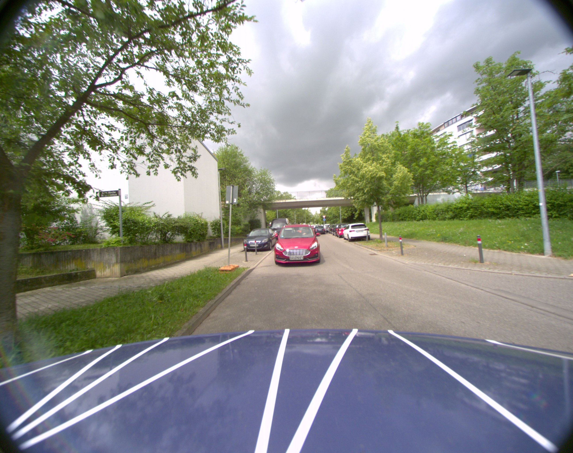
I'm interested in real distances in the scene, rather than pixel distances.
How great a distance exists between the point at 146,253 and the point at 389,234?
1806 cm

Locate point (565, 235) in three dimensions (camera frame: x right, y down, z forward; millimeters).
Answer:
(10152, 247, 7352)

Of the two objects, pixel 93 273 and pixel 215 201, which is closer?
pixel 93 273

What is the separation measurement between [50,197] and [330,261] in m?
8.80

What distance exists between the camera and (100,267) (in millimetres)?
6502

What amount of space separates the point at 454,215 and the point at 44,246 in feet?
73.7

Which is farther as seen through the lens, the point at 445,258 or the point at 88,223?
the point at 88,223

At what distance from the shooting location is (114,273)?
6.50 metres

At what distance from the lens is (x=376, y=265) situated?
8.18m

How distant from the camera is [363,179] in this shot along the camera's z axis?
42.8 feet

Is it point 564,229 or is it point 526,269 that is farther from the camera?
point 564,229

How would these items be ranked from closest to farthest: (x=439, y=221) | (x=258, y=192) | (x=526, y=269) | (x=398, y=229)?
(x=526, y=269), (x=439, y=221), (x=398, y=229), (x=258, y=192)

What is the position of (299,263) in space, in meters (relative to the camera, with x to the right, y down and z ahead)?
(0.46, 1.38, 7.96)

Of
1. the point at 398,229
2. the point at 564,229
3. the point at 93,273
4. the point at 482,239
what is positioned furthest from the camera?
the point at 398,229

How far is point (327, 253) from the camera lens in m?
12.1

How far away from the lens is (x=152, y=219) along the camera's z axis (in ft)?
29.4

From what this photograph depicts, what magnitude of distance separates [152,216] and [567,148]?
19318 mm

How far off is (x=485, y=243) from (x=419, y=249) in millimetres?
2538

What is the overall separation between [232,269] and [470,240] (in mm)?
11064

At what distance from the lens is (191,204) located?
1377 cm

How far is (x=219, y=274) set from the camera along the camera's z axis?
21.1ft

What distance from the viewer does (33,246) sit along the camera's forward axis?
7.70 meters

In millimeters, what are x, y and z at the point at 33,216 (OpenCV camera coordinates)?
(-10082, -469, 7991)
